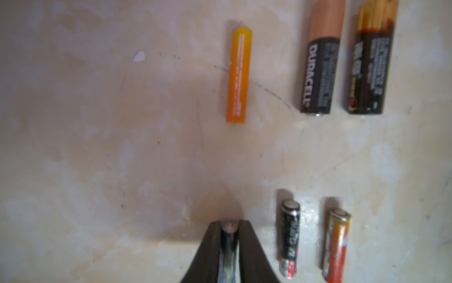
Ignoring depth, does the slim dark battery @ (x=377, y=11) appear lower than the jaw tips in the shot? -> no
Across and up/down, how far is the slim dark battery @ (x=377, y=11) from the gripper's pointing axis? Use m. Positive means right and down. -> [0.067, -0.104]
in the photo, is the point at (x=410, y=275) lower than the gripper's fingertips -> yes
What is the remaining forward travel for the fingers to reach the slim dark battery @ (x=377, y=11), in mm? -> 25
